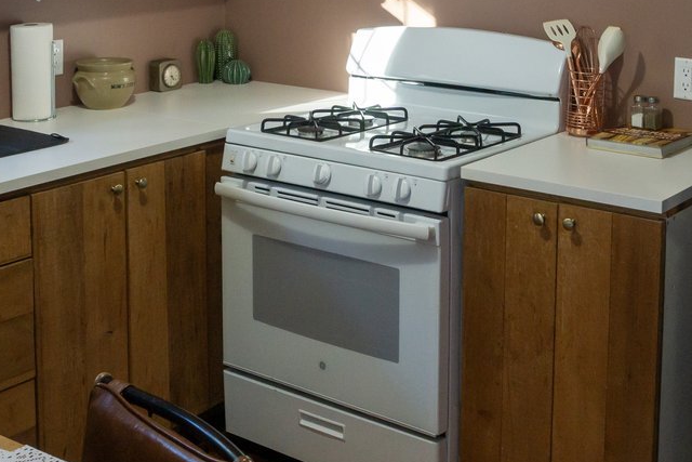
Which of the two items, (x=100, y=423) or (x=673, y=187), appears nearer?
(x=100, y=423)

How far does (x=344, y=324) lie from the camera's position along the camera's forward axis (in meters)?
3.44

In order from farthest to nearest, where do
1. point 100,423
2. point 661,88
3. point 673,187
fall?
point 661,88, point 673,187, point 100,423

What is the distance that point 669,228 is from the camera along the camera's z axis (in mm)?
2956

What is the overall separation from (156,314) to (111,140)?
495 mm

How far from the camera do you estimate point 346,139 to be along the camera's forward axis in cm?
354

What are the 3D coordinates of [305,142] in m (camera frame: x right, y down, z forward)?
(-0.11, -0.23, 3.44)

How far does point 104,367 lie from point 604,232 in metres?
1.38

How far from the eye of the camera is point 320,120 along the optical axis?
3.65 m

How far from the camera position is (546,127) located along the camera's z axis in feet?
12.1

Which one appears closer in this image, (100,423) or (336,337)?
(100,423)

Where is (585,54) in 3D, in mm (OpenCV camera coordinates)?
(665, -491, 3679)

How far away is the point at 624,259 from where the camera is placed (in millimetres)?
3007

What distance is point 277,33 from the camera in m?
4.43

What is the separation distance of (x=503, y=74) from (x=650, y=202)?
0.93 metres

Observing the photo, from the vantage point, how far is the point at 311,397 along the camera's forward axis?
359cm

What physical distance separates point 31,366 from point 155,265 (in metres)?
0.46

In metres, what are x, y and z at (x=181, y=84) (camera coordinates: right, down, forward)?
(-0.56, -0.49, 4.44)

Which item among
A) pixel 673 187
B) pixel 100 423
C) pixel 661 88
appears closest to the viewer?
pixel 100 423

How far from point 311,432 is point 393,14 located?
1.34 metres

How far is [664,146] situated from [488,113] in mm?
623

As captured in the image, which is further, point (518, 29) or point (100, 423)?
point (518, 29)

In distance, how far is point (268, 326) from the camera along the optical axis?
363 centimetres
